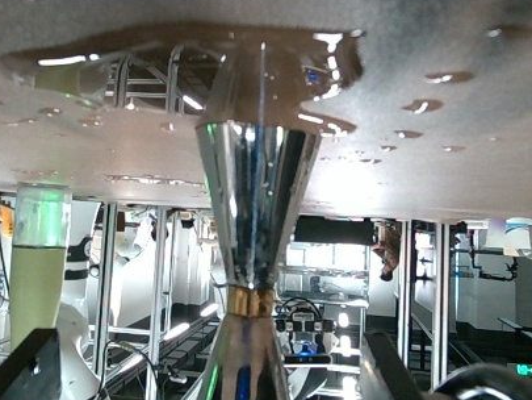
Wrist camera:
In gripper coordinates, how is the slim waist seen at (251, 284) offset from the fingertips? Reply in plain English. Looks like 1.3 centimetres to the right, 2.7 centimetres up and 0.7 centimetres back.
